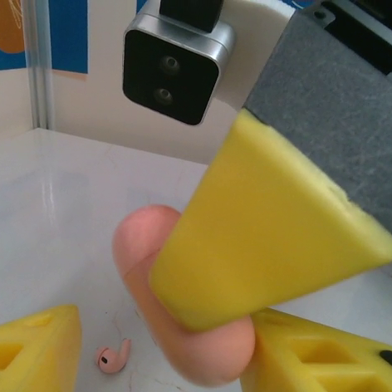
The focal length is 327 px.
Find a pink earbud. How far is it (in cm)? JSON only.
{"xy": [110, 359], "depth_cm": 23.2}
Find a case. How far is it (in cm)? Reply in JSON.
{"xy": [143, 249], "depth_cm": 7.7}
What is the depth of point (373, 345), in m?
0.07
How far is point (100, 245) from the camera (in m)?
0.38
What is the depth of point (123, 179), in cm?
54.0
